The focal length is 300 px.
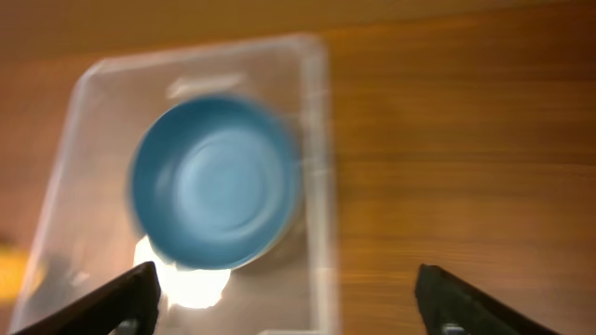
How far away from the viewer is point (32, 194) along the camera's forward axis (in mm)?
452

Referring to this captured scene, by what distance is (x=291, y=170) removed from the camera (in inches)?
13.54

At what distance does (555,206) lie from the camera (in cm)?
33.7

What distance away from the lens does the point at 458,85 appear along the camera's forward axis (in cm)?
40.7

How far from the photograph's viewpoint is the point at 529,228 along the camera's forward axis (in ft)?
1.094

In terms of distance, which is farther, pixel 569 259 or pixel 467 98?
pixel 467 98

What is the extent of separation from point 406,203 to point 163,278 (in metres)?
0.314

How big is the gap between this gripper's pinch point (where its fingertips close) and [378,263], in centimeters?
27.8

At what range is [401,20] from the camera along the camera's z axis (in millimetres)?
459

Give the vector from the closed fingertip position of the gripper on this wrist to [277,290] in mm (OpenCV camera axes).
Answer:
(-21, 110, 256)

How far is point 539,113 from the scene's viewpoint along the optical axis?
1.237ft

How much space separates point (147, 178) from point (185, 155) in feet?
0.174

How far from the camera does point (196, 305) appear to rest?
14.11 inches

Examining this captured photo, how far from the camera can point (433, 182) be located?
367 mm

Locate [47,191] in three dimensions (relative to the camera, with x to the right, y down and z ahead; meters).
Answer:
(-0.373, 0.037, 0.449)

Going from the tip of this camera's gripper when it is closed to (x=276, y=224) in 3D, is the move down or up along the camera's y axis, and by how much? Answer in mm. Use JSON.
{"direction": "down", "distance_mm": 30}

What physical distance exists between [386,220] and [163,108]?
0.367 metres

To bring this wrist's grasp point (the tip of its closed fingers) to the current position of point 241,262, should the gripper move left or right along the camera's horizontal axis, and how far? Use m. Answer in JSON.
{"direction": "left", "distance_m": 0.054}

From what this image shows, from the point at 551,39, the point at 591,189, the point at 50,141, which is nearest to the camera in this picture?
the point at 591,189

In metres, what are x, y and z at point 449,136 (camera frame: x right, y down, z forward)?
(0.197, -0.039, 0.385)

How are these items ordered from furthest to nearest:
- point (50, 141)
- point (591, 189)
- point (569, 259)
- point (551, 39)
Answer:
point (50, 141) → point (551, 39) → point (591, 189) → point (569, 259)

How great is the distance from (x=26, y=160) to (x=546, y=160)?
0.736 m

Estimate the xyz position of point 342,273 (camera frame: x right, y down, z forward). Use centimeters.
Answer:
(5.4, 12.3, 34.7)

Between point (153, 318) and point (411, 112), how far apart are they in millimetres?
389

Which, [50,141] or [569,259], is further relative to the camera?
[50,141]

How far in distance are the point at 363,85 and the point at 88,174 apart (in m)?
0.427
